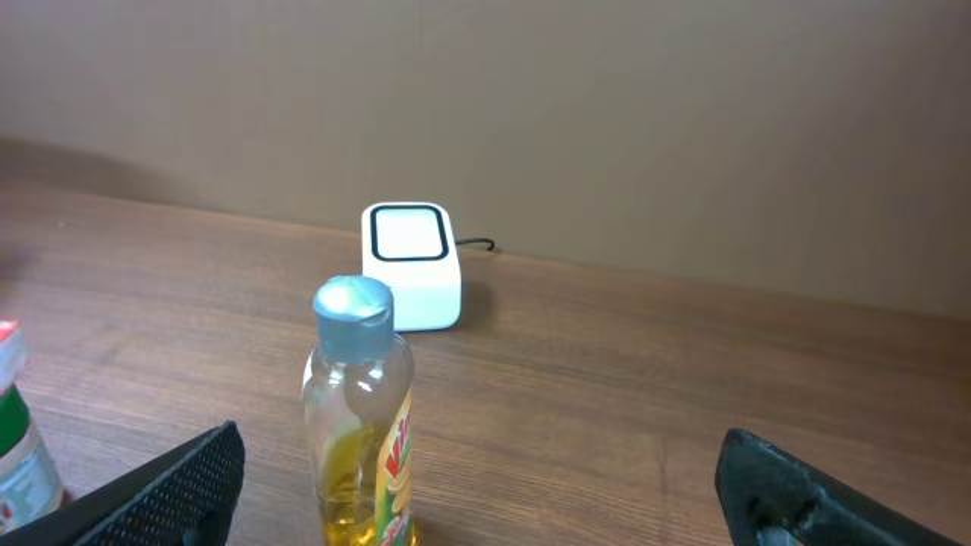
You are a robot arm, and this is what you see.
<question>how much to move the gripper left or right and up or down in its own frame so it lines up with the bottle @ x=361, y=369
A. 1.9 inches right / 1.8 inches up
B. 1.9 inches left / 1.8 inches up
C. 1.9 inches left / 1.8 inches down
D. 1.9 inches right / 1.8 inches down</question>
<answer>C. 1.9 inches left / 1.8 inches down</answer>
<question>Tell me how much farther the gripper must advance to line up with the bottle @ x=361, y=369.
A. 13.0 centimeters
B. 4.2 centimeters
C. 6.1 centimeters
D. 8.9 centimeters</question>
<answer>D. 8.9 centimeters</answer>
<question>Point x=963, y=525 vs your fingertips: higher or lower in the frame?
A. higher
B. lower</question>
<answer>B. lower</answer>
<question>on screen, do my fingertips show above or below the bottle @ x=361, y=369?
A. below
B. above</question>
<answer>A. below</answer>
